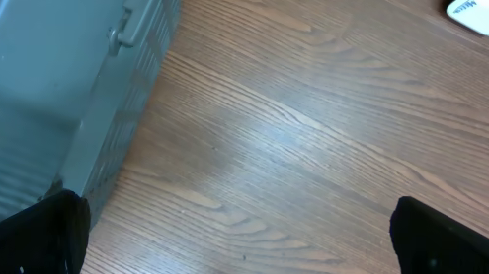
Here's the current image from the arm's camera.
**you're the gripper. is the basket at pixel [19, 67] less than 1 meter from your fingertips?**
yep

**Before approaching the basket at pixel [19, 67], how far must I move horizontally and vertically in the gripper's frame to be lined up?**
left: 0.293 m and down: 0.079 m

